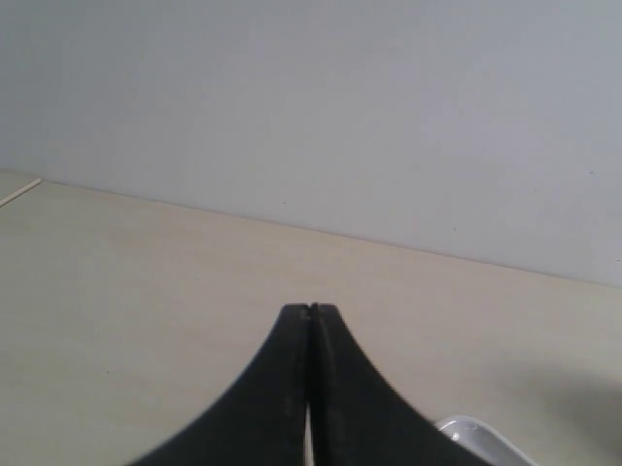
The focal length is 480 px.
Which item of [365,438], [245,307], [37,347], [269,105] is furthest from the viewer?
[269,105]

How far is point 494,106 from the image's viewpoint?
1.996ft

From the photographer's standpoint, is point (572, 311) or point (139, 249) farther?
point (572, 311)

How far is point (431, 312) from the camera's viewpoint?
56.0cm

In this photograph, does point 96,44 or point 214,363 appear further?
point 96,44

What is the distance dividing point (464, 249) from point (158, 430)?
49.8 cm

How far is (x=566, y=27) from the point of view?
56.3cm

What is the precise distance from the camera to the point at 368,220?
69.2 centimetres

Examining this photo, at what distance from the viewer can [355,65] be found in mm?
596

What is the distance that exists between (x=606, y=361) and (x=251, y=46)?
1.803 ft

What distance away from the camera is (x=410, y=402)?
420 millimetres

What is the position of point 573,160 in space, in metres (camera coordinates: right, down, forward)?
(0.347, -0.067, 0.633)

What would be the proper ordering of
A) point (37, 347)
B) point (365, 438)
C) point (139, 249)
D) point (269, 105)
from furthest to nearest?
point (269, 105)
point (139, 249)
point (37, 347)
point (365, 438)

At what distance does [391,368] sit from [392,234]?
0.894 ft

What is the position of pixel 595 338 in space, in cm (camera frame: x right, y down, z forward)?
(34.1, 15.1, 57.6)

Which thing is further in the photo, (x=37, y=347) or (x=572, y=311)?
(x=572, y=311)

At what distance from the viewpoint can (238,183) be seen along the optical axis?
0.679m

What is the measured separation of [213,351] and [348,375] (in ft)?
1.232

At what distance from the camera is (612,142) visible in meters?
0.619

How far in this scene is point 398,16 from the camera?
56.8 centimetres

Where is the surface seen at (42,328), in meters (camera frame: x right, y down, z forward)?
(-0.233, 0.102, 0.421)

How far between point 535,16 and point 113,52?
1.681 feet

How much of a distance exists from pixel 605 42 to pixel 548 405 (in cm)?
41.6
